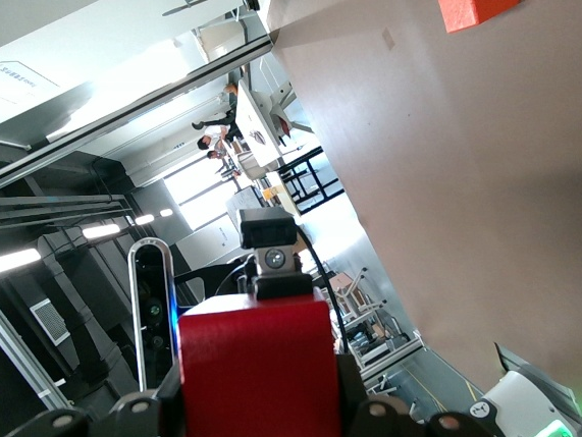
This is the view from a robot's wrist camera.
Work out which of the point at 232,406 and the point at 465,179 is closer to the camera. the point at 232,406
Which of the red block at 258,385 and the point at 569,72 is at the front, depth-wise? the red block at 258,385
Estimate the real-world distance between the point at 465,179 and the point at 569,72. 10.4 inches
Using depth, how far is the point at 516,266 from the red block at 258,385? 23.5 inches
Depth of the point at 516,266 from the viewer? 23.7 inches
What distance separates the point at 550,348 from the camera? 24.5 inches
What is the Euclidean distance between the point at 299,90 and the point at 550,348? 37.8 inches
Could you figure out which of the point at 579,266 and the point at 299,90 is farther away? the point at 299,90
